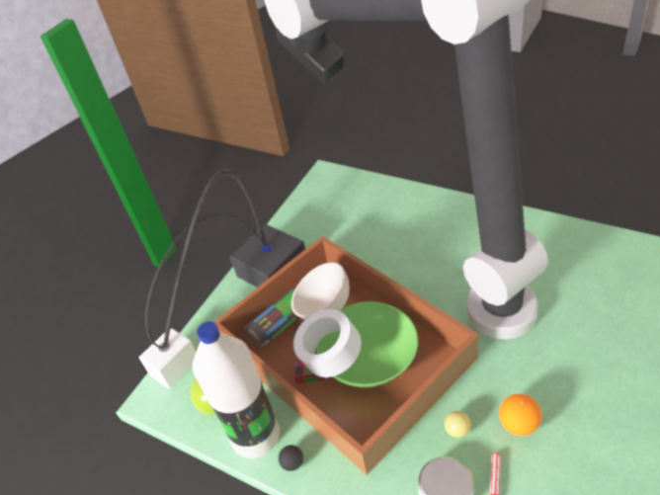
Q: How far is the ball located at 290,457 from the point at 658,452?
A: Approximately 0.58 m
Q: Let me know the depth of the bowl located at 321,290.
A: Approximately 1.26 m
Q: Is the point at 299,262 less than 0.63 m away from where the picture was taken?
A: No
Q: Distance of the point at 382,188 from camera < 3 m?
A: Yes
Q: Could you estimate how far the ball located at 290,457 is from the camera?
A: Approximately 1.04 m
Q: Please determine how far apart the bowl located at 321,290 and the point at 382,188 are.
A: Approximately 0.39 m
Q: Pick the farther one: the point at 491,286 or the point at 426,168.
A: The point at 426,168
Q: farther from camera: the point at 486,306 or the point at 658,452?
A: The point at 486,306
